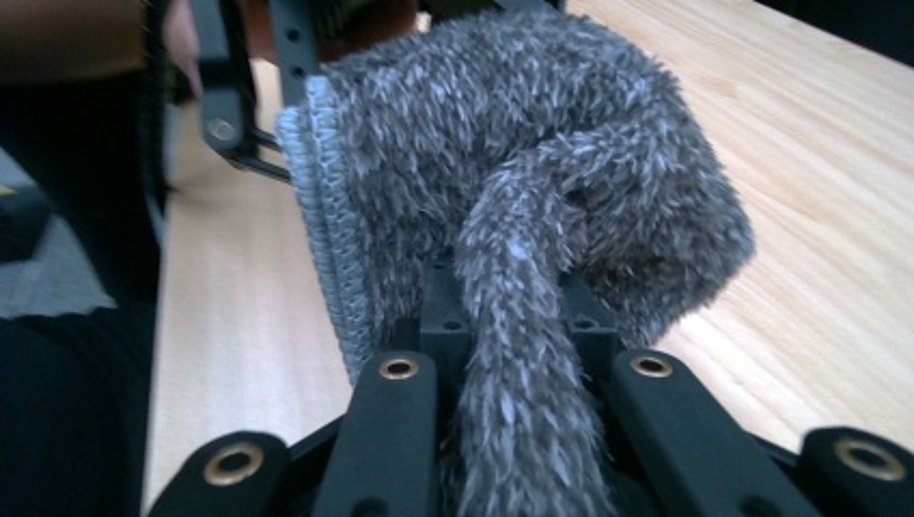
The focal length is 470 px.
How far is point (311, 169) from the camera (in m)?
0.086
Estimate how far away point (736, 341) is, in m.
0.215
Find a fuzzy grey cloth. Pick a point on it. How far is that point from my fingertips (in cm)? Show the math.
Where the fingertips would meet: pixel (493, 285), depth ≈ 11.2 cm
Fuzzy grey cloth: pixel (496, 141), depth ≈ 9.1 cm
Ahead = object depth − fingertip depth = 9.1 − 11.2 = -2.1 cm
Right of the fingertips ≈ -0.1 cm
Down from the fingertips ≈ -2.9 cm
Total distance = √(ahead² + right² + down²) = √((-2.1)² + (-0.1)² + (-2.9)²) = 3.6 cm
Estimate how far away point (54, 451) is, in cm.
20.1
